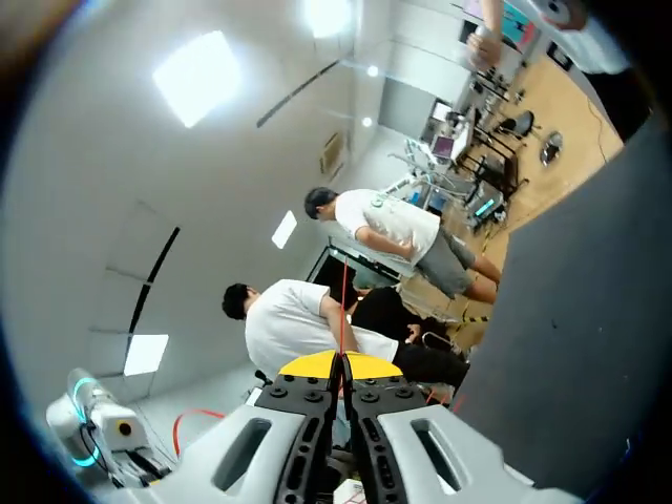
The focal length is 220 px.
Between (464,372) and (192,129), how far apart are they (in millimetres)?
2368

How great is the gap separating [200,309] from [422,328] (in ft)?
8.627

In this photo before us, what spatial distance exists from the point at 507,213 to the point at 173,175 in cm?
303.3

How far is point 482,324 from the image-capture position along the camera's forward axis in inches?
58.43

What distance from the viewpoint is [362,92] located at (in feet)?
11.095

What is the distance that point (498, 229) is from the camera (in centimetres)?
186.7

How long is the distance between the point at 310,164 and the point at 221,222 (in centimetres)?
181.8

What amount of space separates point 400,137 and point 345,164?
1.869m

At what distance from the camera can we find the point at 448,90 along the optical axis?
3.242 m

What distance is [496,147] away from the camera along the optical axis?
7.807ft

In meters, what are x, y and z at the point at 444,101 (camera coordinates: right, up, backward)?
(2.272, 3.436, -3.606)

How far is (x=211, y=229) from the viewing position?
2033mm

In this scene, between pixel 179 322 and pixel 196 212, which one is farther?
pixel 179 322

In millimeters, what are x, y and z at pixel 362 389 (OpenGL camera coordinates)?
(7, -46, -67)

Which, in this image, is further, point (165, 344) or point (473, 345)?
point (165, 344)

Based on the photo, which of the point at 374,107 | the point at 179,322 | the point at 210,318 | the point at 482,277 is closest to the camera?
the point at 482,277

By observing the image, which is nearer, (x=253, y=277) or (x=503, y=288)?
(x=503, y=288)

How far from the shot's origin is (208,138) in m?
1.387

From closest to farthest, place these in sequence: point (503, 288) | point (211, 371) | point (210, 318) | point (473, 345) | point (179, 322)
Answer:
point (503, 288), point (473, 345), point (179, 322), point (210, 318), point (211, 371)

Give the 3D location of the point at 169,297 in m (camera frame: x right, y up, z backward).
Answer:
(-1.819, -0.431, -1.789)

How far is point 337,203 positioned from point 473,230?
2098 mm

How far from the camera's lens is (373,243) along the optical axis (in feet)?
3.749

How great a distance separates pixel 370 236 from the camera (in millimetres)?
1134
